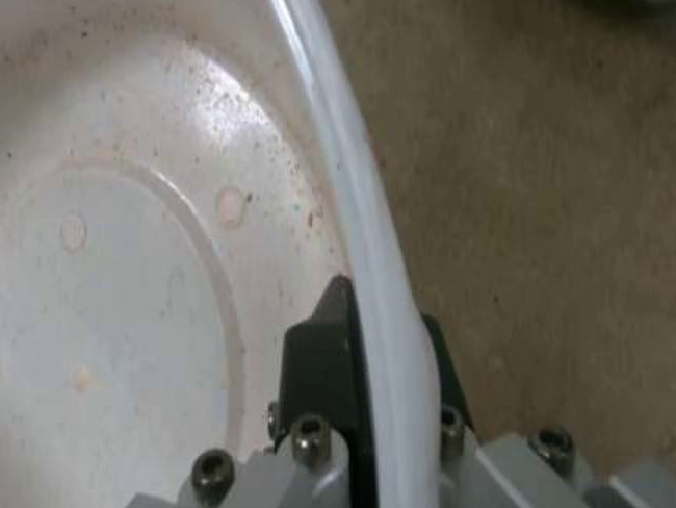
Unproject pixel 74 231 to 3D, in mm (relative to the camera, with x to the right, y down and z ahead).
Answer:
(-97, -6, 183)

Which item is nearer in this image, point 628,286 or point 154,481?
point 154,481

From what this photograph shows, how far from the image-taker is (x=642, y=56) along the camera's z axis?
0.619 meters

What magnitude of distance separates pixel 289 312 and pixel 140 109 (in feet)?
0.253

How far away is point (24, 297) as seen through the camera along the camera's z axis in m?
0.182

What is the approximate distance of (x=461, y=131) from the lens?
70.6 cm

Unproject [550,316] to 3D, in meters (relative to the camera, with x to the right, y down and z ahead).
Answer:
(0.277, 0.063, 0.679)

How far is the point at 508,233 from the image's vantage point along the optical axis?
2.270 ft

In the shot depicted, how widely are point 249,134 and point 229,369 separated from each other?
0.060 metres

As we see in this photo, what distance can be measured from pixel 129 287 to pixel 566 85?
619mm

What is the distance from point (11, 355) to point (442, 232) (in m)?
0.609

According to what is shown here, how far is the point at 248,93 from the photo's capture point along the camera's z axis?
17.0 cm

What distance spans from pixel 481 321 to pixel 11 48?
63.4 cm

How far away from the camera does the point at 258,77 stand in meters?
0.166

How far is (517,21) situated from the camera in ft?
2.201

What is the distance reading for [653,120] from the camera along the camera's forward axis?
618 mm

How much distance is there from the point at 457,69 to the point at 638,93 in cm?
21.5

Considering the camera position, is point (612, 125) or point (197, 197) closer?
point (197, 197)

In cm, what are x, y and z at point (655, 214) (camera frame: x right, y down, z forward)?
(37.8, -3.4, 62.5)

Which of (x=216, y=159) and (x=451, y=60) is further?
(x=451, y=60)

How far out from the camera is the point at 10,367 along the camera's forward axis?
0.180 meters
